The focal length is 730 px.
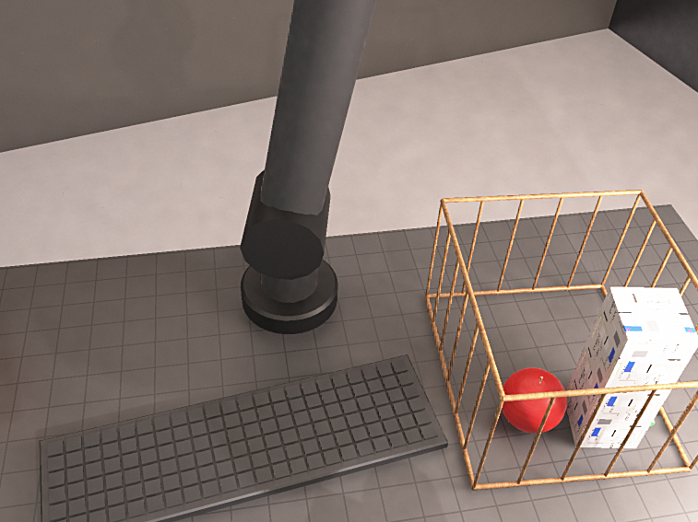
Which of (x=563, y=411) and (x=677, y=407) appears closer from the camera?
(x=563, y=411)

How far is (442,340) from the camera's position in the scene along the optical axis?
0.899 metres

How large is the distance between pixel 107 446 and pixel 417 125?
2.253 m

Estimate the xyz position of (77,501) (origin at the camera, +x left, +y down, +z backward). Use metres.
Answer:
(0.279, 0.247, -0.745)

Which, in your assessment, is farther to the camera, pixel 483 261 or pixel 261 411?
pixel 483 261

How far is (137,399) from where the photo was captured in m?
0.855

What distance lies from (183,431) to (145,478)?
66 mm

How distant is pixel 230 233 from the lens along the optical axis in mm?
2377

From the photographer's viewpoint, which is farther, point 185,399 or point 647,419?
point 185,399

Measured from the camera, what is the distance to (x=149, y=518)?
738 millimetres

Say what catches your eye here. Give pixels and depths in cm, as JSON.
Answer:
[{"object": "keyboard", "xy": [231, 450], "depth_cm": 79.2}, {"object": "box", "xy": [630, 355], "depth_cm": 70.8}]

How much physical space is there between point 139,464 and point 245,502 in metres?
0.122

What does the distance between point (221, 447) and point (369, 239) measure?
0.396 metres

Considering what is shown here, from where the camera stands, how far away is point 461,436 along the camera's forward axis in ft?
2.712

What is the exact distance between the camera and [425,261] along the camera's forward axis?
103.7 centimetres

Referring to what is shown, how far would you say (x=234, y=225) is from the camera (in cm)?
240.6

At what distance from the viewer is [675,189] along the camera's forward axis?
2.626 meters

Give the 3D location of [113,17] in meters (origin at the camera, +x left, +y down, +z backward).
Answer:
(0.801, -0.832, -2.481)
